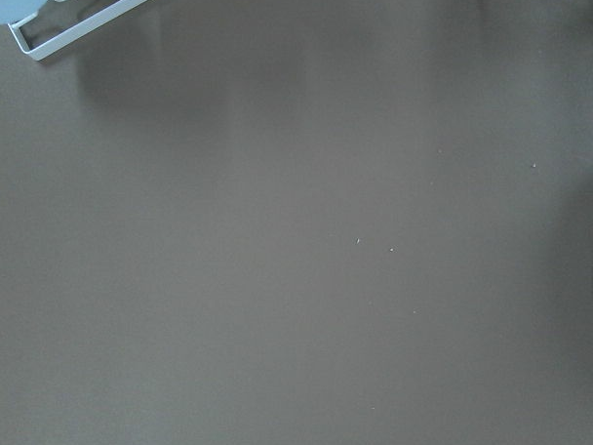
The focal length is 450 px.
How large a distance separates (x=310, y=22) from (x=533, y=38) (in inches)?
7.24

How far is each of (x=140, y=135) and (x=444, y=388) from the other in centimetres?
31.8

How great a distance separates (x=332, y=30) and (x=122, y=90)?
179mm

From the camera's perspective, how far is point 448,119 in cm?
37.0

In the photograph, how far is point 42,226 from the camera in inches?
14.53

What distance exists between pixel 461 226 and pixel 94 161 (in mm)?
303

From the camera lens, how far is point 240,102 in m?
0.372

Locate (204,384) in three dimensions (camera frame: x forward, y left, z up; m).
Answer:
(0.361, 0.073, -0.130)

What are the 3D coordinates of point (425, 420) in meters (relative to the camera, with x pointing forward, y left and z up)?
(0.358, -0.102, -0.156)

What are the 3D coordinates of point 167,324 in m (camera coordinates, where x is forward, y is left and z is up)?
(0.364, 0.104, -0.082)

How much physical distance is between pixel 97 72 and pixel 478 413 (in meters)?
0.414

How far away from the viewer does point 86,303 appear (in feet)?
1.200

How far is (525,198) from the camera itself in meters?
0.366

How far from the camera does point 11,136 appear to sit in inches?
14.69

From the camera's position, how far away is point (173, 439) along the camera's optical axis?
0.359 meters

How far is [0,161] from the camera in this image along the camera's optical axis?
0.372 m

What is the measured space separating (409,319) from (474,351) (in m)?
0.058

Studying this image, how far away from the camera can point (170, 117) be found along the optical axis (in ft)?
1.222
